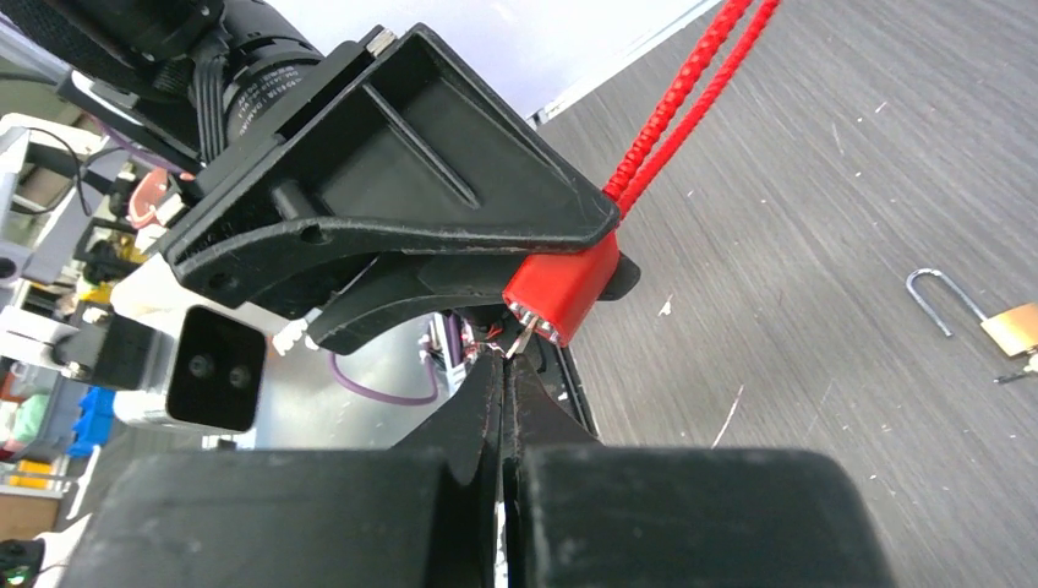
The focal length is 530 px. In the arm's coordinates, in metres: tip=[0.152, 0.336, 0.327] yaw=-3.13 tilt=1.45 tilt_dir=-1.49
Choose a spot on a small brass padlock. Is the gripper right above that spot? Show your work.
Small brass padlock: at (1015, 327)
Going straight down, the gripper lands at: (734, 523)
Error right in the picture ≈ 0.194 m
Error up in the picture ≈ 0.093 m
Picture right, in the arm's axes = (cos(yaw), sin(yaw)) = (cos(-3.13), sin(-3.13)) = (-1.000, -0.012)
Picture up, in the arm's axes = (-sin(yaw), cos(yaw)) = (0.012, -1.000)
Move = error right * picture right + error up * picture up = 0.194 * (-1.000, -0.012) + 0.093 * (0.012, -1.000) = (-0.193, -0.095) m
Target = tip + move = (0.152, 0.336) + (-0.193, -0.095) = (-0.041, 0.241) m
Length of the move = sqrt((-0.193)^2 + (-0.095)^2) = 0.215 m
Lined up (within 0.02 m)? 0.215 >= 0.02, so no
